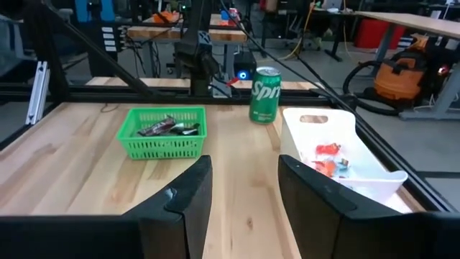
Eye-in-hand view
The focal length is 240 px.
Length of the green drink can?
12.5 cm
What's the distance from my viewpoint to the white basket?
44.4 cm
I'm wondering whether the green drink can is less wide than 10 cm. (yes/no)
Yes
